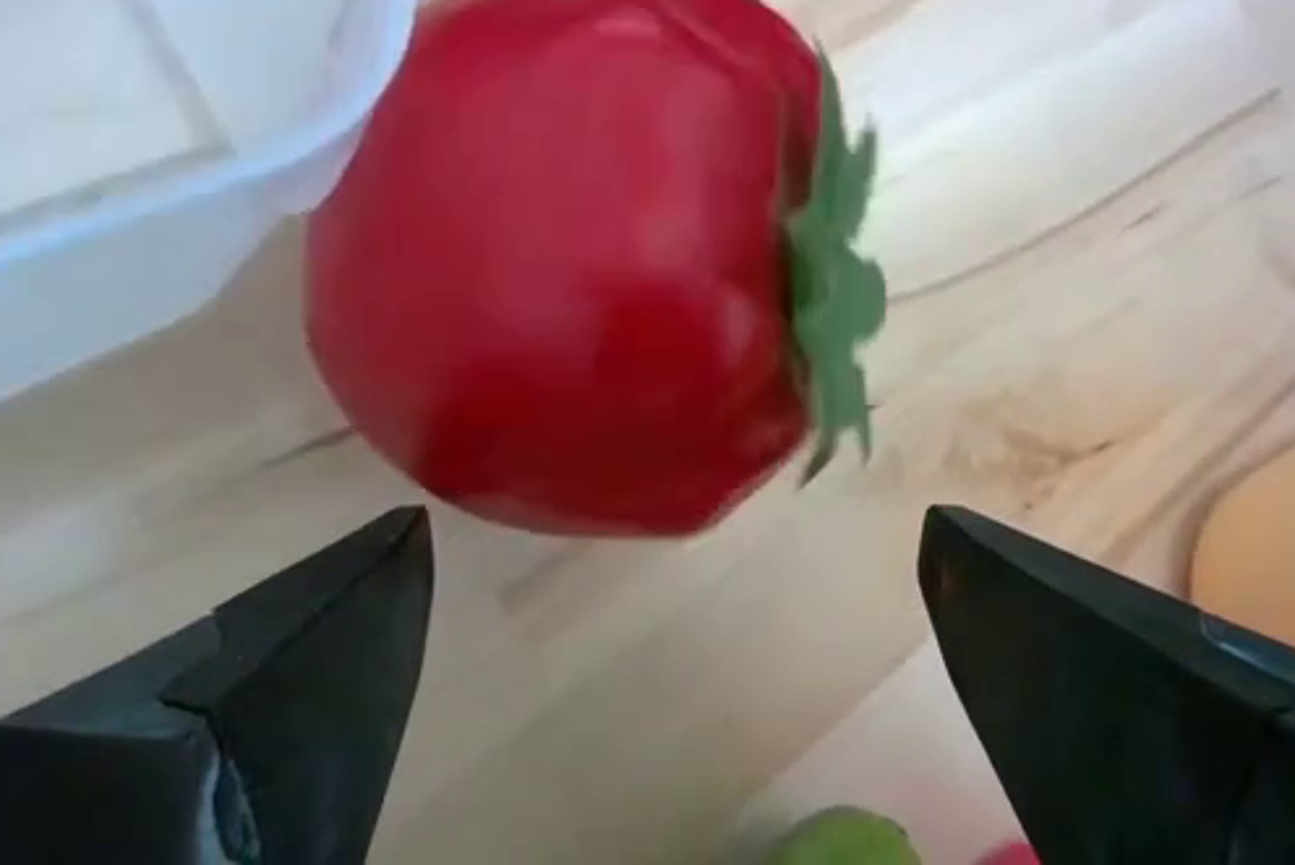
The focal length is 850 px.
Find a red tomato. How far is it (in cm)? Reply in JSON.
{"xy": [570, 236], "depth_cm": 7.7}
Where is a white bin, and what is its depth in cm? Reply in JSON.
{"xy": [45, 105], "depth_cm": 11.2}
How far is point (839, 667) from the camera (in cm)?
15.4
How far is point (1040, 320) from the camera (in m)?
0.189
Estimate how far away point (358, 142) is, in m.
0.084
